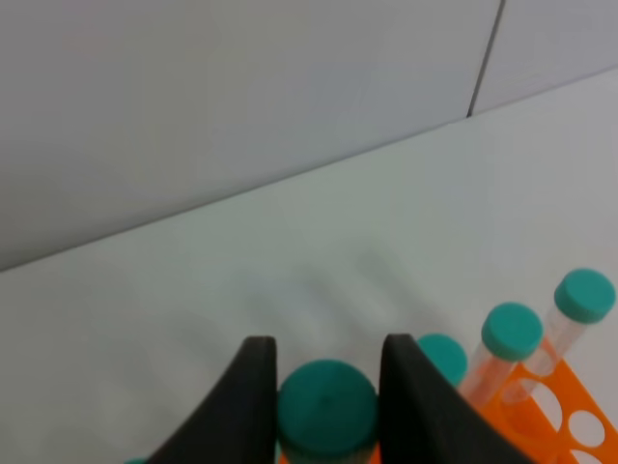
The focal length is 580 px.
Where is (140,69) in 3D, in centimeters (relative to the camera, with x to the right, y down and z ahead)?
(-10.0, -9.5, 33.6)

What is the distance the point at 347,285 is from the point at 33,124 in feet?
0.687

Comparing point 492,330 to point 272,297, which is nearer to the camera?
point 492,330

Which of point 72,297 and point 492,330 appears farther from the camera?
point 72,297

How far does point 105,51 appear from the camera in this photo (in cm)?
31.9

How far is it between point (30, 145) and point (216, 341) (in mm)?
156

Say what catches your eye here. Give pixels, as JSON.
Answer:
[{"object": "teal-capped clear test tube", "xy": [327, 411]}]

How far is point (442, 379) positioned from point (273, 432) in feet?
0.110

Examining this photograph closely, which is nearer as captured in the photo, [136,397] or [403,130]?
[136,397]

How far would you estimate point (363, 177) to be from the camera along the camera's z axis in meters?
0.453

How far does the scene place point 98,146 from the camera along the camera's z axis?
36.1 cm

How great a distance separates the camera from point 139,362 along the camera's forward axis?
1.132ft

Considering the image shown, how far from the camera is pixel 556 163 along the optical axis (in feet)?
1.561

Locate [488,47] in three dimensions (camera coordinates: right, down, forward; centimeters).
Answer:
(13.6, -14.9, 46.6)

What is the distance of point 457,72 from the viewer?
0.471 meters

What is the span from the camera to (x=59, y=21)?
299mm

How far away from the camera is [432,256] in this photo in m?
0.405

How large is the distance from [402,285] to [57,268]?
22.5 cm
